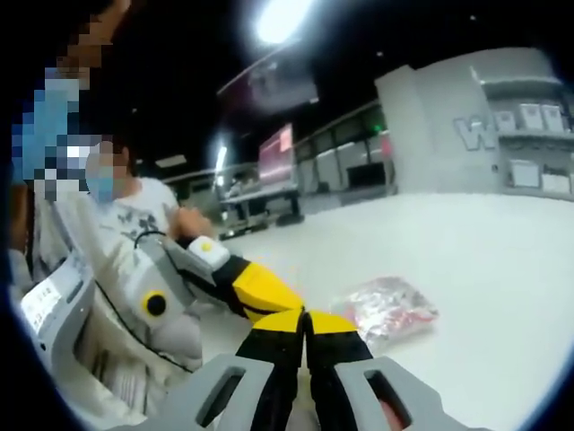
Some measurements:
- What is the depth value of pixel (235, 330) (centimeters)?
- Roughly 15.1 centimeters.
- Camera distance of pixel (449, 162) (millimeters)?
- Roughly 1985 millimeters.
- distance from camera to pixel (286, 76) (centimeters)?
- Roughly 59.8 centimeters.
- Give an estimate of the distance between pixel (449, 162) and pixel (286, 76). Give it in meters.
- Roughly 2.621 meters.
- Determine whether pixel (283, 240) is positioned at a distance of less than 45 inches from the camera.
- Yep.
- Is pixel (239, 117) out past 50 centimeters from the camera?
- Yep.
